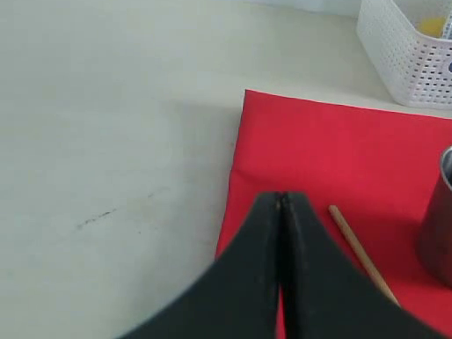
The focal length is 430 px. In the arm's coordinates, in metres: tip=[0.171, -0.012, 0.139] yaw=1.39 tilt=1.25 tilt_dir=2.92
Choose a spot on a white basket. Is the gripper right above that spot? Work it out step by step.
White basket: pixel (444, 48)
Spot straight below the gripper: below the image
Error right in the image ≈ 0.181 m
Error up in the image ≈ 0.307 m
Image right, in the arm's axes = (cos(yaw), sin(yaw)) = (cos(1.39), sin(1.39)) = (0.180, 0.984)
Image up, in the arm's axes = (-sin(yaw), cos(yaw)) = (-0.984, 0.180)
Move = error right * image right + error up * image up = 0.181 * (0.180, 0.984) + 0.307 * (-0.984, 0.180) = (-0.270, 0.233) m
Target = tip + move = (0.171, -0.012) + (-0.270, 0.233) = (-0.099, 0.221) m
Distance to move = sqrt((-0.270)^2 + 0.233^2) = 0.357 m
Lined up (within 0.02 m)? 0.357 >= 0.02, so no
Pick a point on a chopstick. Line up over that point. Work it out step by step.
Chopstick: pixel (360, 251)
Spot straight below the gripper: below the image
Error right in the image ≈ 0.081 m
Error up in the image ≈ 0.105 m
Image right, in the arm's axes = (cos(yaw), sin(yaw)) = (cos(1.39), sin(1.39)) = (0.180, 0.984)
Image up, in the arm's axes = (-sin(yaw), cos(yaw)) = (-0.984, 0.180)
Move = error right * image right + error up * image up = 0.081 * (0.180, 0.984) + 0.105 * (-0.984, 0.180) = (-0.089, 0.099) m
Target = tip + move = (0.171, -0.012) + (-0.089, 0.099) = (0.082, 0.087) m
Distance to move = sqrt((-0.089)^2 + 0.099^2) = 0.133 m
Already lined up (within 0.02 m)? 0.133 >= 0.02, so no
